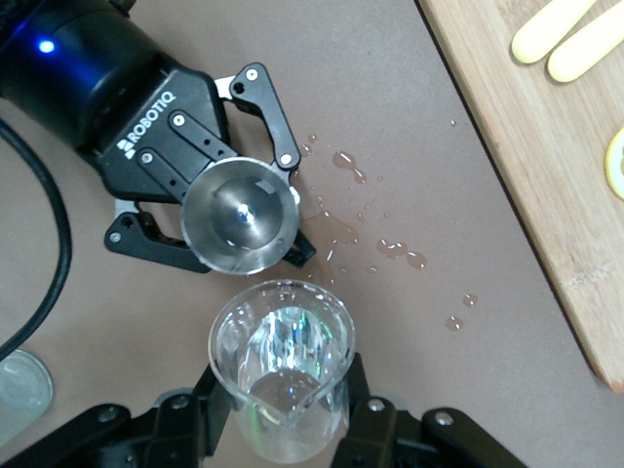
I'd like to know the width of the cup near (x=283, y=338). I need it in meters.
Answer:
about 0.052 meters
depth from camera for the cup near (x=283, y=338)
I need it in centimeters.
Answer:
about 14.7 centimeters
